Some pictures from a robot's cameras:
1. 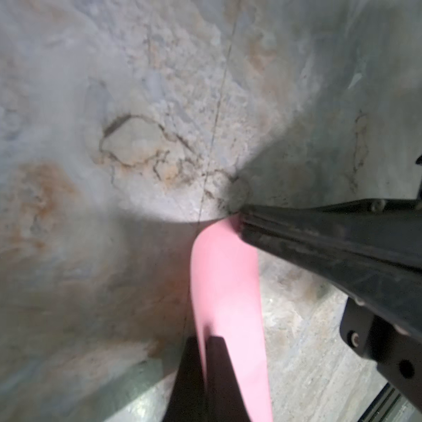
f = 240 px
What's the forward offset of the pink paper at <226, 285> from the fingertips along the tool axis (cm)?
1.4
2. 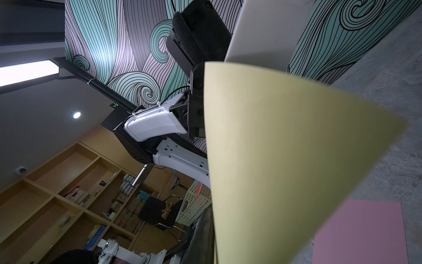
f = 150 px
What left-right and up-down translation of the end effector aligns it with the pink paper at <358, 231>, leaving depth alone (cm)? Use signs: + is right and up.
(22.4, -14.8)
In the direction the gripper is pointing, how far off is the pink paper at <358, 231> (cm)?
8.1
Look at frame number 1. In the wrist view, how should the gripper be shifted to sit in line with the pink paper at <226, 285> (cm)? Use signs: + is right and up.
(0.9, 1.9)
